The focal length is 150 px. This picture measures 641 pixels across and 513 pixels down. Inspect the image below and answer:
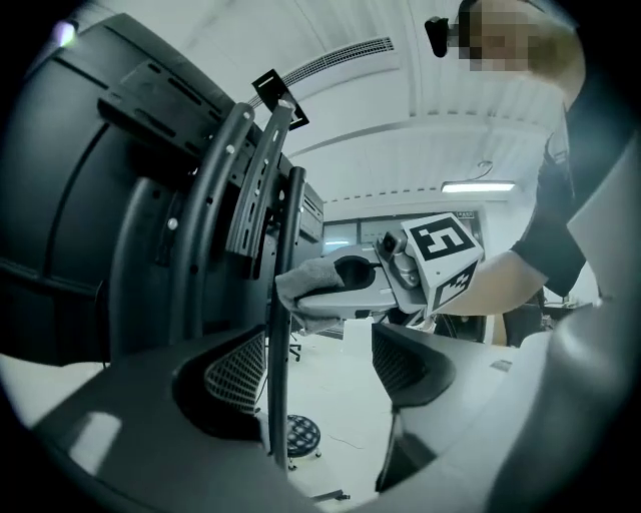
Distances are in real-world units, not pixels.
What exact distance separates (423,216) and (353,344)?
9.859 feet

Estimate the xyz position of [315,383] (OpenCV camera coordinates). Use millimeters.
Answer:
(-43, 1537, 1471)

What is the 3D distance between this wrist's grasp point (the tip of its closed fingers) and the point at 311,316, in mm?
58

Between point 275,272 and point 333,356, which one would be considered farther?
point 333,356

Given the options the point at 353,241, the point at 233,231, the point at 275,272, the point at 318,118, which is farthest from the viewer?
the point at 353,241

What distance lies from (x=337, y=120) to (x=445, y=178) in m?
2.20

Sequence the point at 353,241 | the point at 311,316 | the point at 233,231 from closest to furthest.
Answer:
1. the point at 311,316
2. the point at 233,231
3. the point at 353,241

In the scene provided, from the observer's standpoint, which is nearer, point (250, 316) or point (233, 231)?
point (233, 231)

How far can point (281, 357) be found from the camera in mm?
299

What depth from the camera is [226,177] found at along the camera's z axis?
195mm

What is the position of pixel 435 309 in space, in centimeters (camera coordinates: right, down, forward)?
(12.3, 5.9, 13.3)

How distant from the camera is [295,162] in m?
1.92

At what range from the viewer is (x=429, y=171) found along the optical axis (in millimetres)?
1973

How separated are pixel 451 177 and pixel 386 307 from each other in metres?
3.15

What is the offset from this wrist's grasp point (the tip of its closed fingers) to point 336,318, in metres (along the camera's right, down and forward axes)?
(0.010, 0.018, 0.050)

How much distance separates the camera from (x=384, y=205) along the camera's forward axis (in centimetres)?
292.7

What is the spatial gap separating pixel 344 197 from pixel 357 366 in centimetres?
312.6

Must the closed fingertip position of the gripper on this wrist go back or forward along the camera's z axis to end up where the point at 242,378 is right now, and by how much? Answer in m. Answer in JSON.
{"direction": "back", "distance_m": 0.053}

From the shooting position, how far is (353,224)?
357.1cm

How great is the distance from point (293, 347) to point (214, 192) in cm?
280.5

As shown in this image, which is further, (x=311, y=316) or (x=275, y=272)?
(x=275, y=272)

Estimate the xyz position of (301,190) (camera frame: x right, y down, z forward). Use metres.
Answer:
(-0.048, -0.171, 0.394)

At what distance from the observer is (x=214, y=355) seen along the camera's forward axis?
0.143ft

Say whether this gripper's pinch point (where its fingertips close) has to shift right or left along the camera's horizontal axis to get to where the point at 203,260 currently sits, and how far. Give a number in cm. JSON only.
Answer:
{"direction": "left", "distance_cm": 15.8}

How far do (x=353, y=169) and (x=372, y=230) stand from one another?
154.3 centimetres

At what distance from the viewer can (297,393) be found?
4.149 feet

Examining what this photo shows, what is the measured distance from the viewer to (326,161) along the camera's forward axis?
212.7 cm
